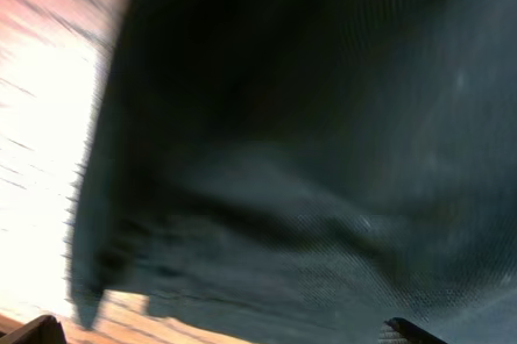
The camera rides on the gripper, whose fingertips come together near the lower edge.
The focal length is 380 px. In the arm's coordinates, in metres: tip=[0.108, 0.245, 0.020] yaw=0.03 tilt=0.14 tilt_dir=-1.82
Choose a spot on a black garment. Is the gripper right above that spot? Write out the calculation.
Black garment: at (341, 178)
Going straight down, the gripper lands at: (224, 260)
Offset right in the image ≈ 0.031 m
Offset up in the image ≈ 0.031 m
Image right, in the arm's axes = (cos(yaw), sin(yaw)) = (cos(0.03), sin(0.03)) = (1.000, 0.030)
Image up, in the arm's axes = (-sin(yaw), cos(yaw)) = (-0.030, 1.000)
Move = offset right × image right + offset up × image up = 0.031 × (1.000, 0.030) + 0.031 × (-0.030, 1.000) = (0.030, 0.032) m
New position = tip + move = (0.108, 0.245) + (0.030, 0.032) = (0.138, 0.277) m
Distance to move = √(0.030² + 0.032²) = 0.044 m
Lined up (within 0.02 m)? 0.044 ≥ 0.02, so no
